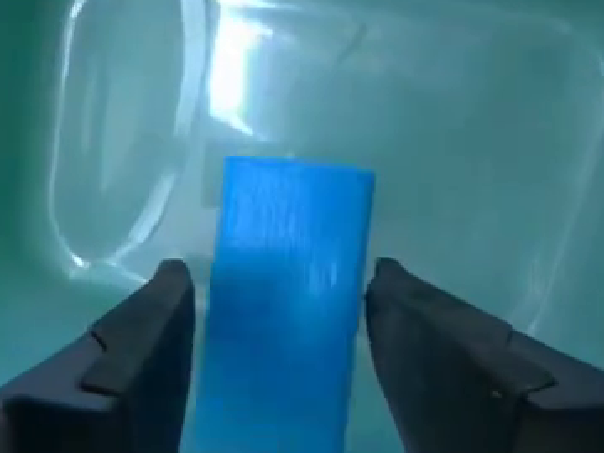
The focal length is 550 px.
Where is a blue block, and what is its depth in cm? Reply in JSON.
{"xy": [287, 267], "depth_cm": 9.8}
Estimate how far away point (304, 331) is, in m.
0.10
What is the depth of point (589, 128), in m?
0.17
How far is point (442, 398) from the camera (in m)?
0.07
